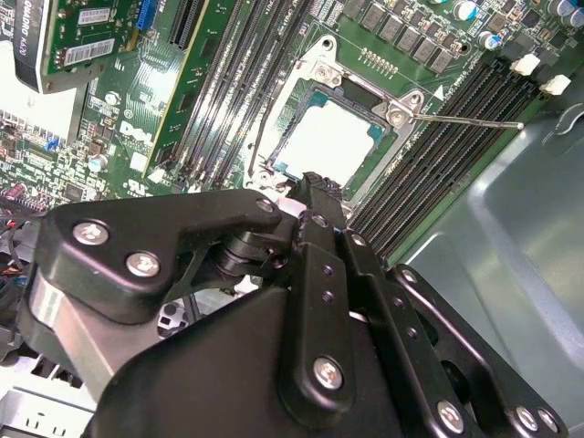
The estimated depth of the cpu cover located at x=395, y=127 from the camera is 20.1 centimetres.
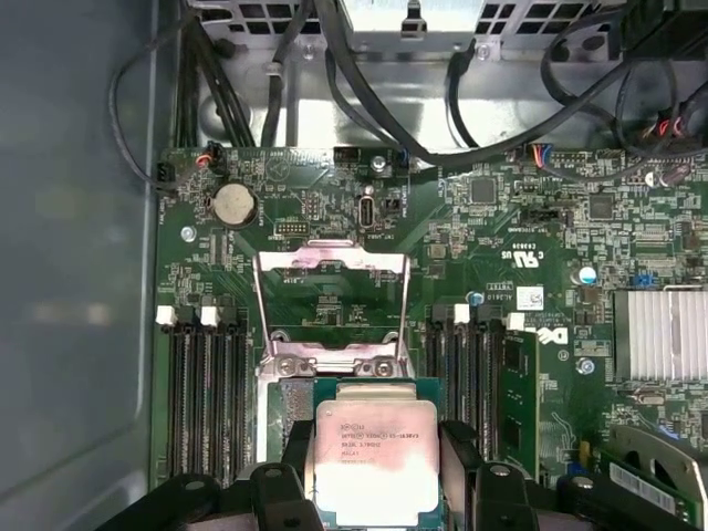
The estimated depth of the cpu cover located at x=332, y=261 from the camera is 21.6 centimetres.
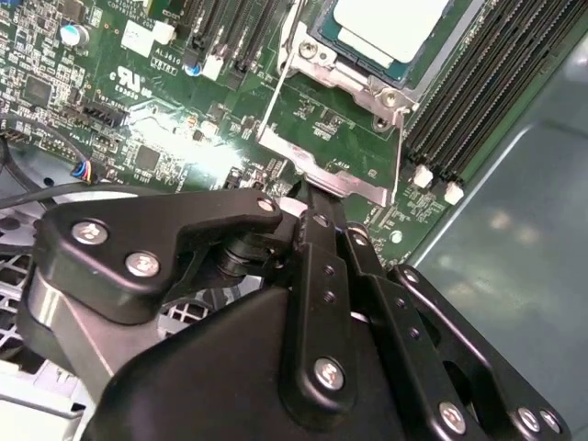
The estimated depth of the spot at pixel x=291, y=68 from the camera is 17.3 centimetres.
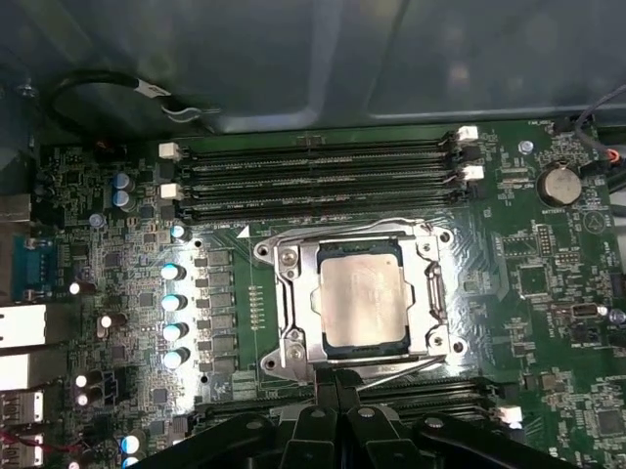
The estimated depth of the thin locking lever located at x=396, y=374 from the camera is 19.0 centimetres.
